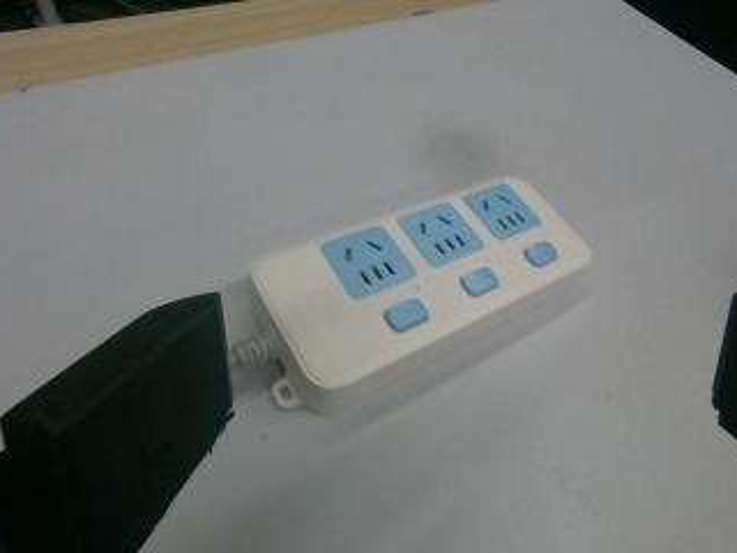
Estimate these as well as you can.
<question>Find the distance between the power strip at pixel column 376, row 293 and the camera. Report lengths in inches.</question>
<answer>Depth: 8.7 in.</answer>
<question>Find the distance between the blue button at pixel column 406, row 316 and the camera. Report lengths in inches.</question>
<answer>Depth: 8.5 in.</answer>
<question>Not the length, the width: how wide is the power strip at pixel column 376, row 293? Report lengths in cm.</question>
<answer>Roughly 7.3 cm.</answer>
